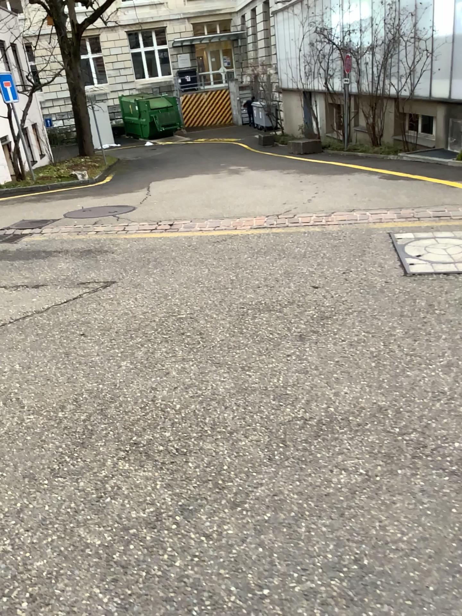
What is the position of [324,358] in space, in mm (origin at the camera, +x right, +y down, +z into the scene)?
(539, 325, 2885)

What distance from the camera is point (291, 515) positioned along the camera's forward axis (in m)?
1.87

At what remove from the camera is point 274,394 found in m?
2.60

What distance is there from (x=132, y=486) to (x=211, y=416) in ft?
1.76

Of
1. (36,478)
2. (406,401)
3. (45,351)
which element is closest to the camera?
(36,478)

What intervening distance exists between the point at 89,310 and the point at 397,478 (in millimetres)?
2547

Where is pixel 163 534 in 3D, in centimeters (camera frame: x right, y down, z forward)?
(-24, 84, 184)

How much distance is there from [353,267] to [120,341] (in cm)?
203

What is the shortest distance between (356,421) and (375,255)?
2.37 metres

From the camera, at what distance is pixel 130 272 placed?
14.8 ft

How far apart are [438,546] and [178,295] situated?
2608 mm

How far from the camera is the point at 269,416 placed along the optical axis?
2.44 m

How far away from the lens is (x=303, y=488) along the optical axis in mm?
1990

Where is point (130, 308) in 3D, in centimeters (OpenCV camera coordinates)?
(-74, 5, 376)

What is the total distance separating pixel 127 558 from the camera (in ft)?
5.78

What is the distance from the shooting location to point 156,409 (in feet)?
8.40

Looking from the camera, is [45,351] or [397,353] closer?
[397,353]

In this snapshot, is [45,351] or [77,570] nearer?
[77,570]

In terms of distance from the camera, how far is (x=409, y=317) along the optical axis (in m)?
3.26

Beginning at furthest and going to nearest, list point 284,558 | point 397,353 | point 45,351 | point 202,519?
point 45,351
point 397,353
point 202,519
point 284,558

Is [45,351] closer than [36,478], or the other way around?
[36,478]

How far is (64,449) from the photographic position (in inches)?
91.6

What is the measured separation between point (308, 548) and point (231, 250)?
3.40 meters
